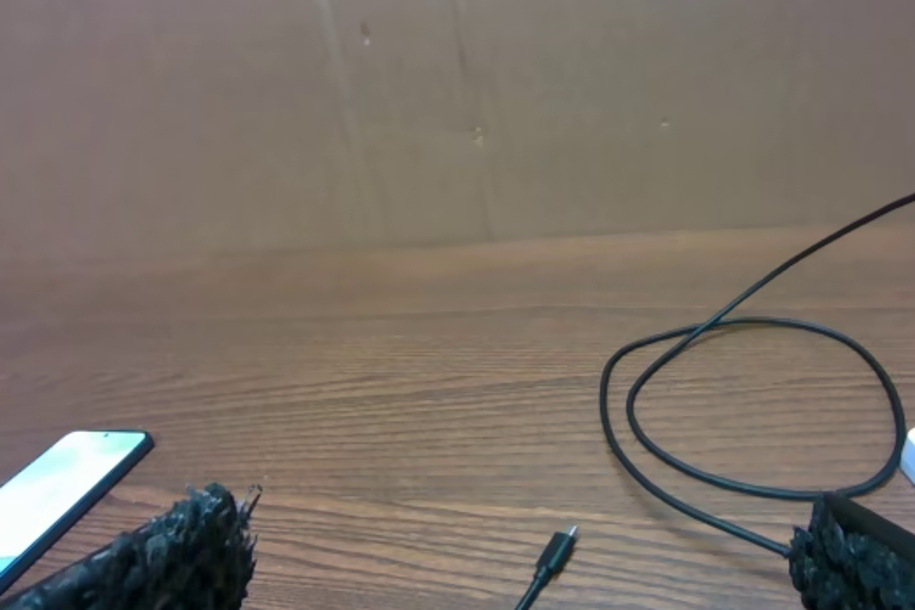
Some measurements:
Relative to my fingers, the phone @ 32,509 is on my left.
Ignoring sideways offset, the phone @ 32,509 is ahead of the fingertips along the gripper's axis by 19 cm.
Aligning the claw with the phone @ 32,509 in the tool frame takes 31 cm to the left and 19 cm down.
